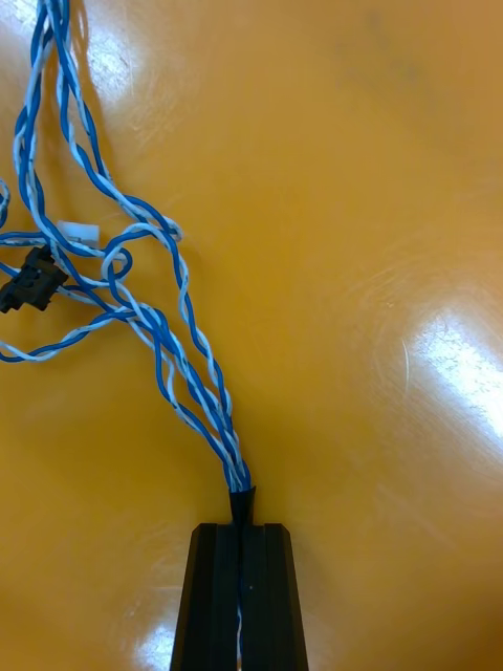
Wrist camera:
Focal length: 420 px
**Question:** From the point at (73, 391), how far is the point at (223, 113) (centimetres)? Roughly is fine.
**Answer:** 7 centimetres

**Question:** depth of the point at (113, 239)
(Unit: centimetres) Roughly is fine.
**Answer:** 9 centimetres

**Question:** Depth to the point at (461, 23), please. (Unit: centimetres) Roughly is fine.
**Answer:** 8 centimetres

**Question:** Say the depth of the point at (310, 667). (Unit: centimetres) Roughly is fine.
**Answer:** 11 centimetres

**Question:** Where along the depth axis is the point at (111, 182), counting from the camera (centimetres)? Roughly is fine.
**Answer:** 9 centimetres

**Question:** How far off is the point at (73, 391) from whoever took this picture (centimetres)? Roughly is fine.
**Answer:** 9 centimetres

